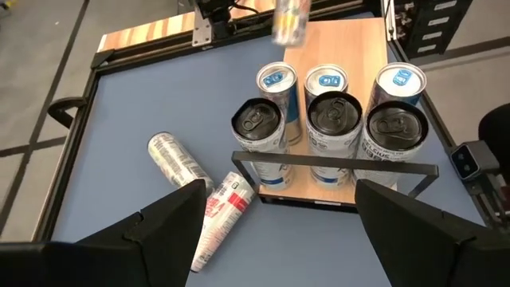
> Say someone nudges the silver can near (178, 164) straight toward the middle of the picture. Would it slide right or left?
Right
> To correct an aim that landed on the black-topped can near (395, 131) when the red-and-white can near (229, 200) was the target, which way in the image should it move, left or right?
Left
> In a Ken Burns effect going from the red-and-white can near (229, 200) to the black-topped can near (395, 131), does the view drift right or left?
Right
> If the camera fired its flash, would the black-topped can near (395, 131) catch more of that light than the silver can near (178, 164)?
Yes
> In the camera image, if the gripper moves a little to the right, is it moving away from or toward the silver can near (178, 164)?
Away from
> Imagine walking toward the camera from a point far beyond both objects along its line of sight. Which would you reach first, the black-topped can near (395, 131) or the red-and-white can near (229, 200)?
The red-and-white can
